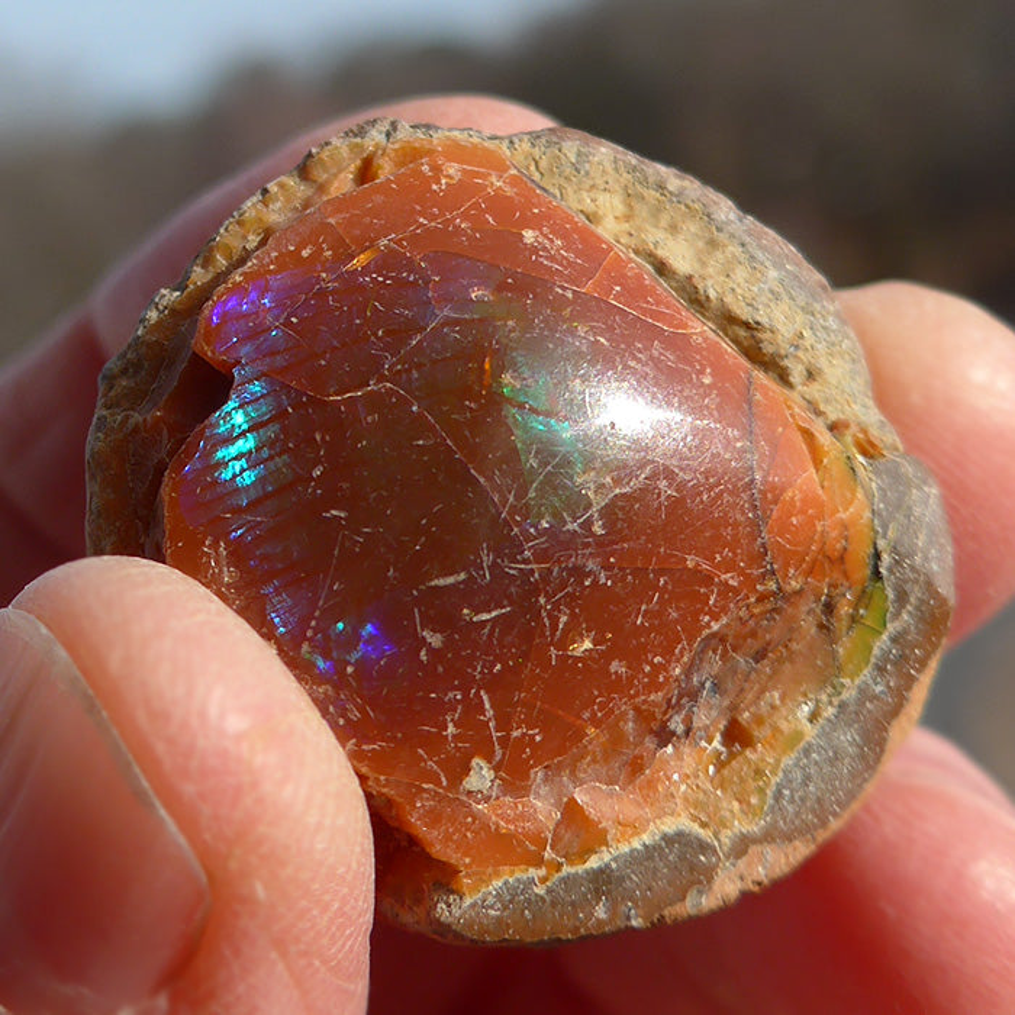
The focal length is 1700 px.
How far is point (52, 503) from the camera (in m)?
0.10
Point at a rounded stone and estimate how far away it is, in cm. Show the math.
Location: (541, 515)
Opposite edges: (239, 213), (837, 822)
Apparent size = √((837 - 239)² + (822 - 213)²) = 854 px
Physical size ≈ 3.7 cm
Depth = focal length × physical size / apparent size = 1700 × 3.7 / 854 = 7.4 cm
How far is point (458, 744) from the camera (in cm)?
7.2
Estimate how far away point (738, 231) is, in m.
0.08
